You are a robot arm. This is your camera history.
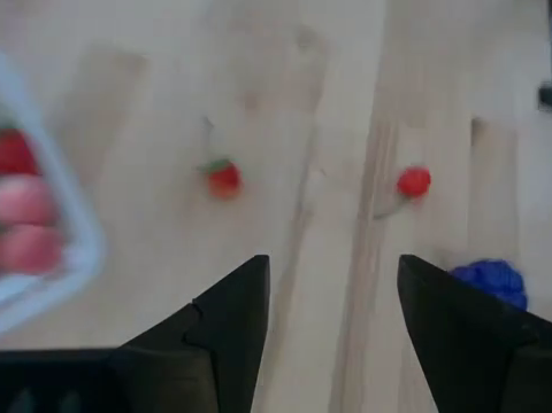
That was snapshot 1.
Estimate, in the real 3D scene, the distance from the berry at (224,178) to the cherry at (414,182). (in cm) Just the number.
14.2
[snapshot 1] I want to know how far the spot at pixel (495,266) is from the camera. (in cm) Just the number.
23.7
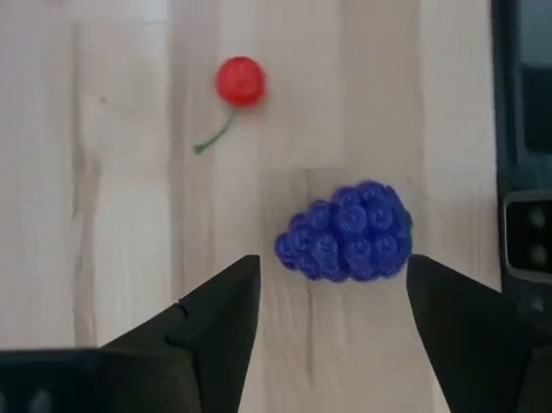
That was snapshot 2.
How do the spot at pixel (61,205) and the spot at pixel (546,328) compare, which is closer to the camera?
spot at pixel (546,328)
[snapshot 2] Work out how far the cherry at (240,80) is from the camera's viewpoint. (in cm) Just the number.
18.4
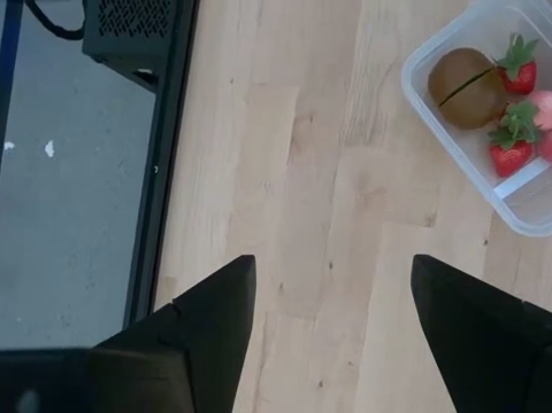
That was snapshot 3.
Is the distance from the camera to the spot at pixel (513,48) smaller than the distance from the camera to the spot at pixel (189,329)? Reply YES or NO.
NO
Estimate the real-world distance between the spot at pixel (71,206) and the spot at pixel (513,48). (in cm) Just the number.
139.7
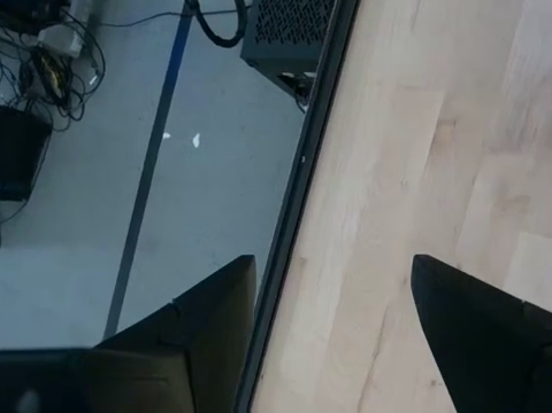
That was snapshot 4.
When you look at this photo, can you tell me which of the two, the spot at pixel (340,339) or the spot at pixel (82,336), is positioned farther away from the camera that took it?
spot at pixel (82,336)
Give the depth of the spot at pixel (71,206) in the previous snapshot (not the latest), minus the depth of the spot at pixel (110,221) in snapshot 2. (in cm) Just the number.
114.8
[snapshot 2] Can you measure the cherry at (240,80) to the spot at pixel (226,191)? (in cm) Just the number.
5.6
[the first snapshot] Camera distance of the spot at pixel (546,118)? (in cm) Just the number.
33.8
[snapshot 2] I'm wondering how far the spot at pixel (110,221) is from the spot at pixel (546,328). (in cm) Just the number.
19.0
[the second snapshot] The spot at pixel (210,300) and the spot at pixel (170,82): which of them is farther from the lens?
spot at pixel (170,82)
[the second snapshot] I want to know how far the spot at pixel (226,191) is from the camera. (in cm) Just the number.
20.0
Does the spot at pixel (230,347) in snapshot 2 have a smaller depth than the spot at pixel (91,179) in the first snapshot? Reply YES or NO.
YES
